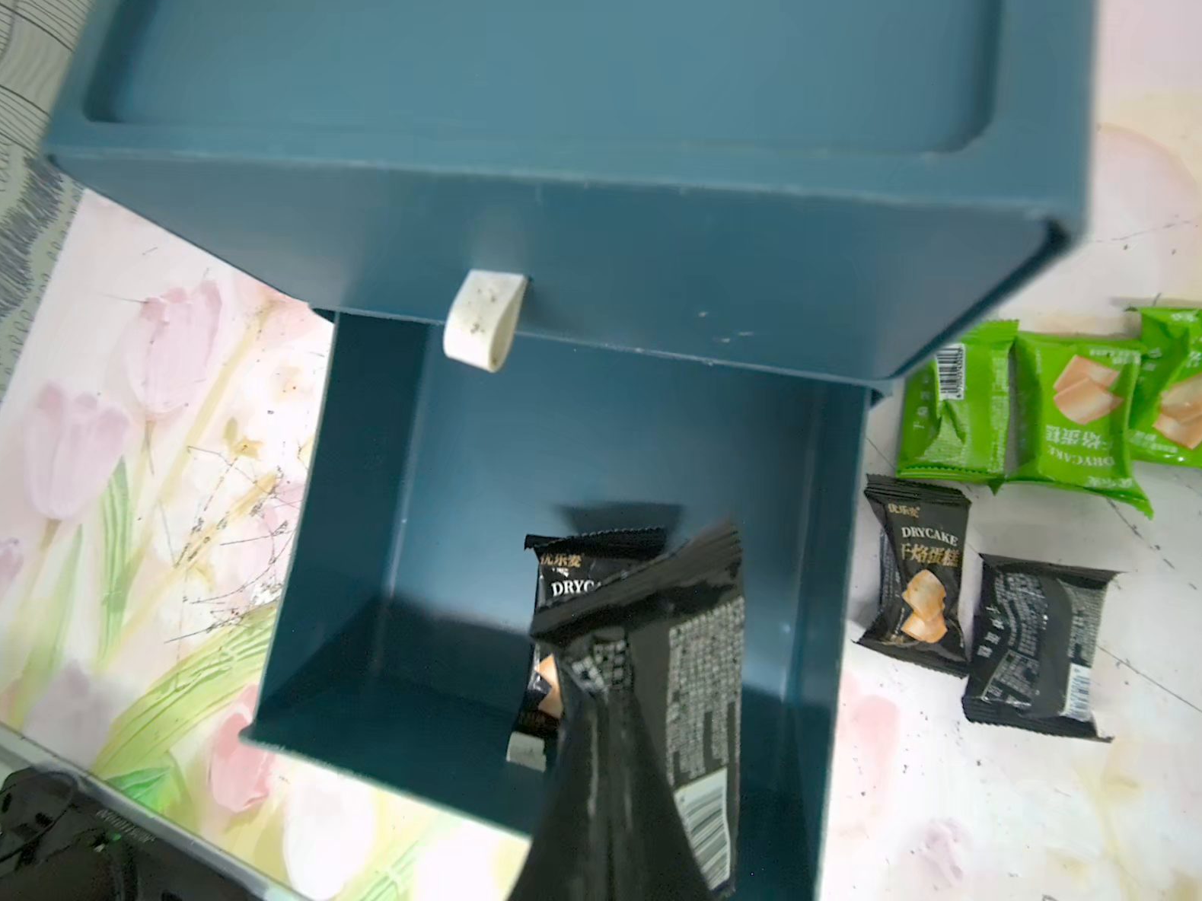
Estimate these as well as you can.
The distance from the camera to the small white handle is 11 cm.
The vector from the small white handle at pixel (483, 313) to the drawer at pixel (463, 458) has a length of 13 cm.
